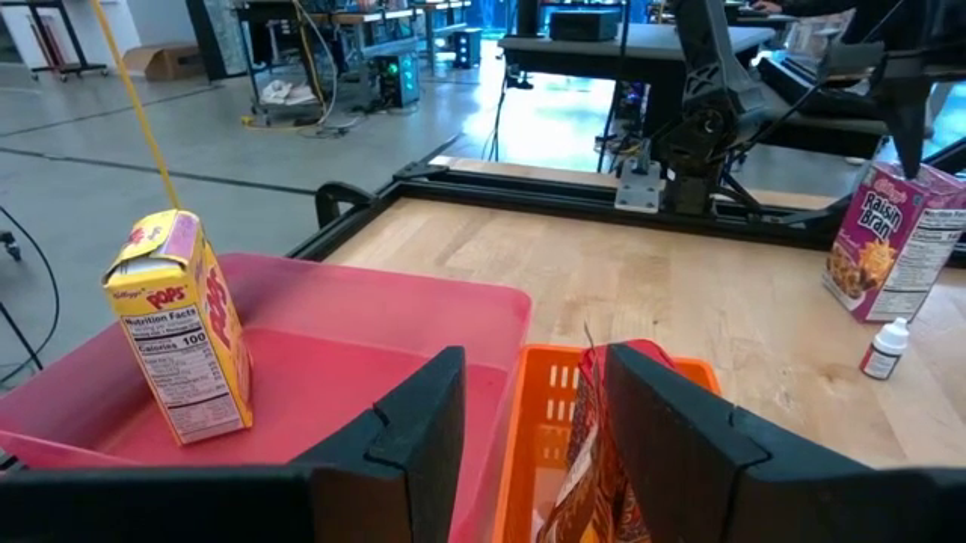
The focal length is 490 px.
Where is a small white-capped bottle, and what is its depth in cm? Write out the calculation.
Location: (891, 341)
Endpoints: (870, 376), (905, 318)
Span in the image = √((905 − 870)² + (376 − 318)²) = 68 px
Real span ≈ 4.8 cm
Distance from the camera = focal length × real span ÷ span in the image = 490 × 4.8 ÷ 68 = 34.6 cm
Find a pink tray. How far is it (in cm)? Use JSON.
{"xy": [347, 325], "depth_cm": 39.5}
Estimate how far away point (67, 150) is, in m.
3.46
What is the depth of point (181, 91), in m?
5.15
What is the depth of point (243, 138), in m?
3.79
